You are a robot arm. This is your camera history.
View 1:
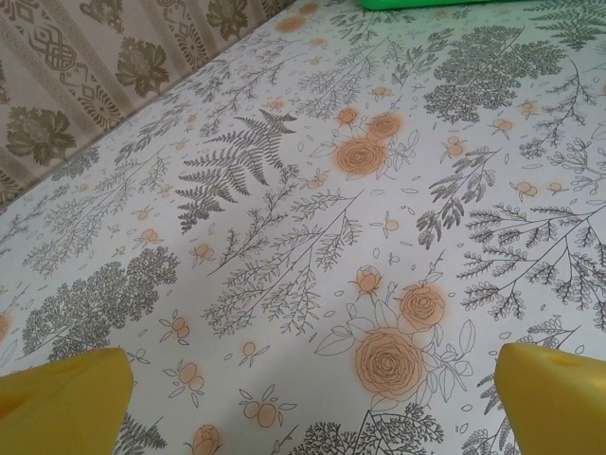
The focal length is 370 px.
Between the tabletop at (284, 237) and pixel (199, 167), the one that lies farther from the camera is pixel (199, 167).
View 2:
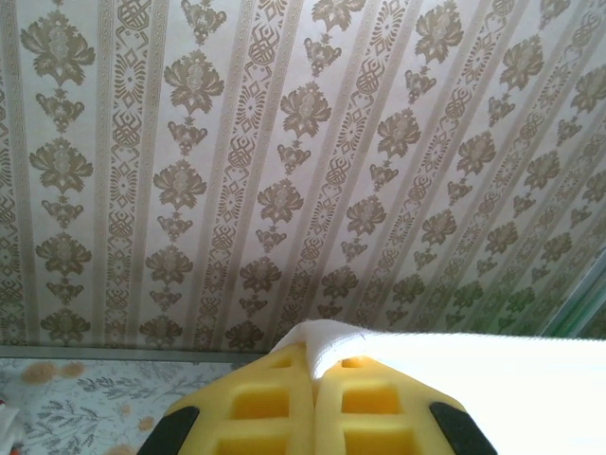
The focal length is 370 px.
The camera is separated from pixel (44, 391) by 50 centimeters.
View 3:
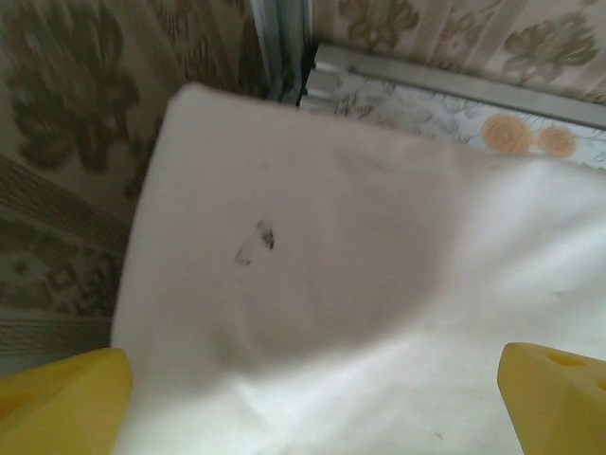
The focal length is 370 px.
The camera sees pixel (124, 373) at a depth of 9 centimeters.
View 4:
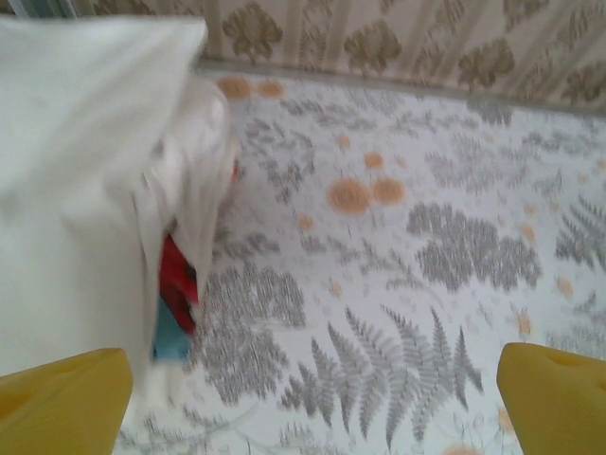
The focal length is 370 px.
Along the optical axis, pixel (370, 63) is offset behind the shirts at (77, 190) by 29 centimeters.
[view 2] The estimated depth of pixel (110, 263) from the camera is 53 centimeters.
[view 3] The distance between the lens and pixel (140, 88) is 18 centimeters.
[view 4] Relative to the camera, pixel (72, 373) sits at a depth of 8 centimeters.
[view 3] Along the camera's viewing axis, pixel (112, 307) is 20 centimeters out.
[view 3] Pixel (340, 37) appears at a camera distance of 34 centimeters.
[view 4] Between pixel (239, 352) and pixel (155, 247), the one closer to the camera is pixel (155, 247).
